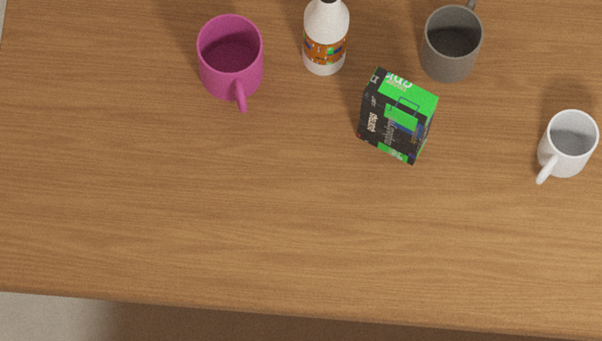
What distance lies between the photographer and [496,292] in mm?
2110

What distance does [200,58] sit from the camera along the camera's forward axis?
2.10 m

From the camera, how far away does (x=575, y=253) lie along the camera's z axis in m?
2.13

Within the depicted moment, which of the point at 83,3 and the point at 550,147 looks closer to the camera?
the point at 550,147

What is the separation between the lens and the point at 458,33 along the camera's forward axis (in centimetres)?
221.6

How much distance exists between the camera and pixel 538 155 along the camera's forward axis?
2.16m

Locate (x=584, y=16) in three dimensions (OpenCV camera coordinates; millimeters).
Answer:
(402, -218, 2234)

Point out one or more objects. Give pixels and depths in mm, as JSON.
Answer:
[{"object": "box", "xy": [395, 115], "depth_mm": 2020}]

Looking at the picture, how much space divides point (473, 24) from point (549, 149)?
20.5 centimetres

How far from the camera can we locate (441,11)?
2.15 m

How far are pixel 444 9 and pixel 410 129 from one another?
203mm

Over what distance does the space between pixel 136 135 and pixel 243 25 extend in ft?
0.69

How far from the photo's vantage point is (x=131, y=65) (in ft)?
7.22

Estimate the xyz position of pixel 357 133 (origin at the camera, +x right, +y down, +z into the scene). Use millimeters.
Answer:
(77, -50, 2159)

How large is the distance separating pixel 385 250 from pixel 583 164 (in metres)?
0.29

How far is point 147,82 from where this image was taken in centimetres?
219.3
